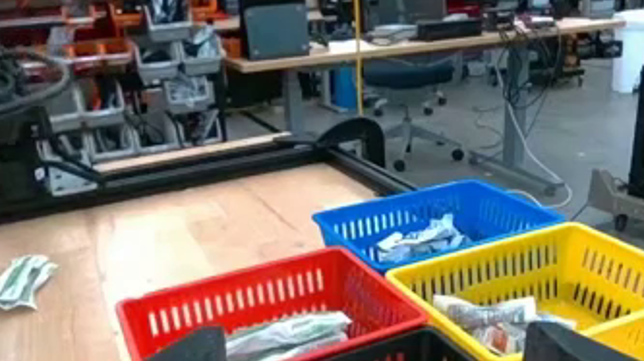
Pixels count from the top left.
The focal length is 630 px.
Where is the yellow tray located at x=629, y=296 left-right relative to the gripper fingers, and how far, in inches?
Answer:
About 7.3in to the right, I think.
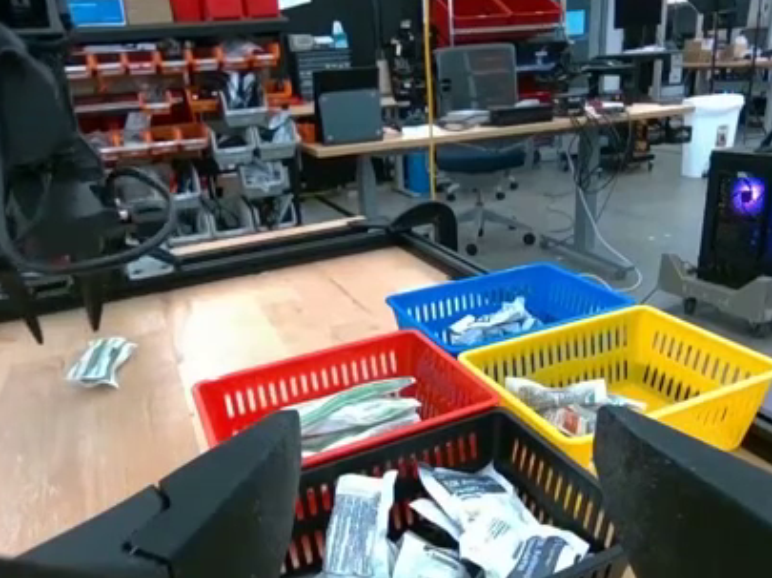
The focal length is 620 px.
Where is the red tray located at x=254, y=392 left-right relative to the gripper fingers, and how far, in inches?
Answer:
About 3.6in to the left, I think.
